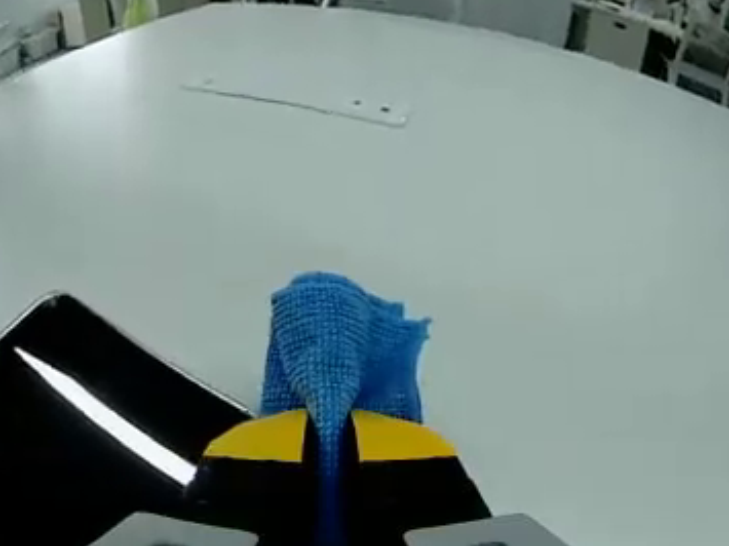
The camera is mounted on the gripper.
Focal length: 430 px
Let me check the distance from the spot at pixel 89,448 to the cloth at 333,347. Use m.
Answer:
approximately 0.138 m
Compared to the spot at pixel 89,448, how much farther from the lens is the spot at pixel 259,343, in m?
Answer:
approximately 0.060 m
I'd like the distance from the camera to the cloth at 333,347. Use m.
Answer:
approximately 0.112 m
